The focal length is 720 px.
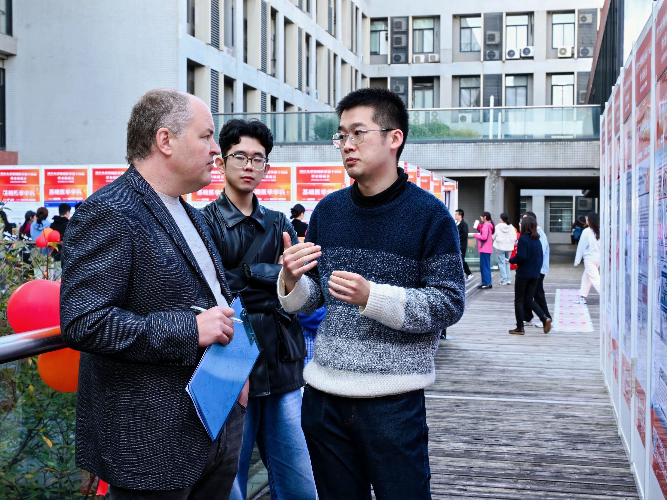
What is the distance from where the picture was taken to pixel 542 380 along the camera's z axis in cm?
764

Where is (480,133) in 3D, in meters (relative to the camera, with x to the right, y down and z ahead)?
(5.57, -4.41, 27.08)

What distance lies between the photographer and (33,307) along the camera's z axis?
2811 mm

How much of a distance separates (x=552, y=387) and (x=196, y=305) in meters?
5.93

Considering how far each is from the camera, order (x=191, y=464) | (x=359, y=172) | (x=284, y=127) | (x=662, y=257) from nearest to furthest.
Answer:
(x=191, y=464)
(x=359, y=172)
(x=662, y=257)
(x=284, y=127)

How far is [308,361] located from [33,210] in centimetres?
1280

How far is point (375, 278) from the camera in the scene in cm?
239

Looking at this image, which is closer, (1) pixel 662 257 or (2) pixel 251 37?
(1) pixel 662 257

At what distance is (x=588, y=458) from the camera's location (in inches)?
199

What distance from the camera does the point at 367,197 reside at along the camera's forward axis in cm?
246

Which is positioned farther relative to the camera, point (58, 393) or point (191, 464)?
point (58, 393)

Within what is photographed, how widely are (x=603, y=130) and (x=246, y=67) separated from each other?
2300 centimetres

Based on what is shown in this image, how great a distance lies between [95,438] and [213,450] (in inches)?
13.4

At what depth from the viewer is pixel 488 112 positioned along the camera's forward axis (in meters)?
26.7

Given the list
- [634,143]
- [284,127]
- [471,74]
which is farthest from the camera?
[471,74]

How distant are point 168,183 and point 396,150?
0.81 m

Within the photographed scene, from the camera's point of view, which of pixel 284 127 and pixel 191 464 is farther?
pixel 284 127

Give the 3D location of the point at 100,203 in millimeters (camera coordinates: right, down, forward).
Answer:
(-629, -127, 1951)

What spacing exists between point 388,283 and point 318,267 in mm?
374

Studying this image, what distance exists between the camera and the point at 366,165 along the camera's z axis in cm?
241

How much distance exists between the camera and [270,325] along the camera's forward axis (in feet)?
10.1

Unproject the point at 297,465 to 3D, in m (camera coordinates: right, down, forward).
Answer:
(-0.16, 0.94, 3.13)

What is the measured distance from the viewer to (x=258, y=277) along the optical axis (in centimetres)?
296
